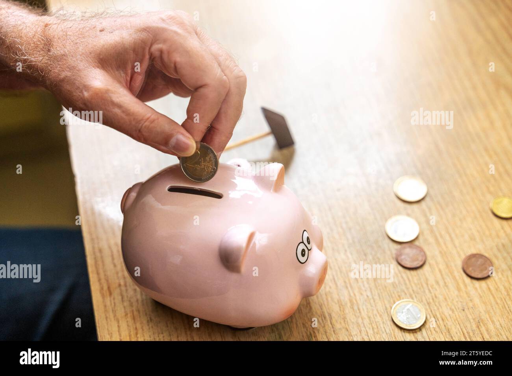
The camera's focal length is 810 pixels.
[request] Before I do anything, I need to know how wide the copper coin at [410, 255] is. I need it in centimeters.
[reply] 2.1 cm.
[request] For this image, determine the depth of the piggy bank at [222, 244]. I need it in centimeters.
[reply] 46.4 cm.
[request] From this vantage point, how far off is the hammer at [274, 130], in centimeters?
[reply] 63.7 cm.
[request] will need to grip the piggy bank at [222, 244], how wide is it
I need it in centimeters.
[reply] 9.1 cm.
[request] Tell me how far into the scene the copper coin at [410, 255] sits, measured from the camera. I need it in centimeters.
[reply] 55.7 cm.
[request] is the hammer at [274, 130] thinner than 2 cm across
Reply YES or NO.
[reply] NO.
